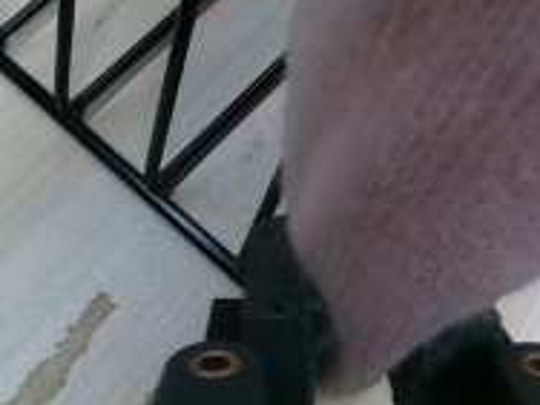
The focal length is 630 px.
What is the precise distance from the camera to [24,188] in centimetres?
16.4

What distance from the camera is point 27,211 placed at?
0.532ft

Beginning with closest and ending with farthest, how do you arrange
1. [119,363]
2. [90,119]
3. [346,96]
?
[346,96] < [119,363] < [90,119]

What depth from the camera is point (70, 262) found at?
0.516ft

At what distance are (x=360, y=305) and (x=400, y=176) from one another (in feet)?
0.070

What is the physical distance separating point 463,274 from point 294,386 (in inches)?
1.00

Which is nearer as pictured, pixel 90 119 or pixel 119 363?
pixel 119 363

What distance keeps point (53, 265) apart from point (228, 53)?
7.4 cm

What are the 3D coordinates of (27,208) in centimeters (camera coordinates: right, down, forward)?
(-6.2, 0.2, 16.2)

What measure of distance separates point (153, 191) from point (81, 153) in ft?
0.077

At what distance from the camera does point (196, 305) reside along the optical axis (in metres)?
0.153

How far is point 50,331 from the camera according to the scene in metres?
0.152

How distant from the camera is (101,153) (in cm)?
16.4

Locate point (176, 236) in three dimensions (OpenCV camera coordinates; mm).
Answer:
(-24, 9, 159)

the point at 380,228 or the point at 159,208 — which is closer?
the point at 380,228

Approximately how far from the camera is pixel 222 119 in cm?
16.8

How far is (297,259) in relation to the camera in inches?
3.53

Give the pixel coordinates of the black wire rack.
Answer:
[67,56]
